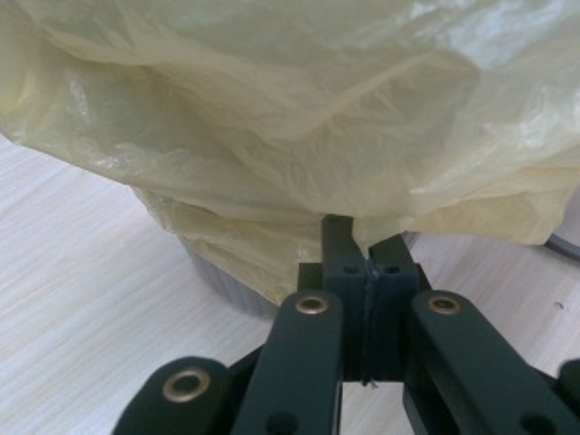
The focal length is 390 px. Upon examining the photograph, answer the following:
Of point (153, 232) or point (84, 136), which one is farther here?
point (153, 232)

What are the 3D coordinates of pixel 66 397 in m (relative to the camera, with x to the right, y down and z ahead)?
(-0.129, 0.104, 0.235)

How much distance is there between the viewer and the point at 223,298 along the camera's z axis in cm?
27.0

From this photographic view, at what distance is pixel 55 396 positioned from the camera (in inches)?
9.28

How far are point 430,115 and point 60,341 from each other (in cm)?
26.4

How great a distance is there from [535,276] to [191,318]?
247mm

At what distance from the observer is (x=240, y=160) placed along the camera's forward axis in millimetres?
101

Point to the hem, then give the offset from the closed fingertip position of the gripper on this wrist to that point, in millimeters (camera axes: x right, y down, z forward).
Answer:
(359, 240), offset (-1, -2, -21)

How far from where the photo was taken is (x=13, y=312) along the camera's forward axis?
264 millimetres

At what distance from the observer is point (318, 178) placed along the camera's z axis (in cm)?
9.4

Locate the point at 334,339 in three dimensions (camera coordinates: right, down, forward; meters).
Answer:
(0.007, 0.020, 0.062)

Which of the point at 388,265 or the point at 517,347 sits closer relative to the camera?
the point at 388,265

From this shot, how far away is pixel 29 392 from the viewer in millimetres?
237

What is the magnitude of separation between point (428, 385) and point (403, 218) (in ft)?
0.126

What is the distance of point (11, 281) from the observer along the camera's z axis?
27.7cm

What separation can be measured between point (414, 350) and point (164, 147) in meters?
0.075

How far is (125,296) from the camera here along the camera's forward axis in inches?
10.65

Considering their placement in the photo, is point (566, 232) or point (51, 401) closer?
point (51, 401)
